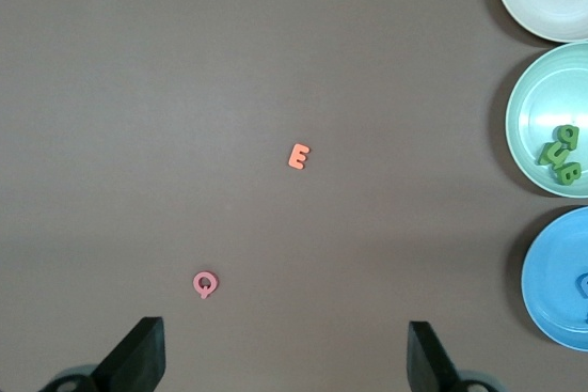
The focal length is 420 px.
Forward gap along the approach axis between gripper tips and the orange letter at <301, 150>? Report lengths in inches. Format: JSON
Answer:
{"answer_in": 15.8}
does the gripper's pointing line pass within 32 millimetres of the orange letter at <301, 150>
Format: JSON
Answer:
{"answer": false}
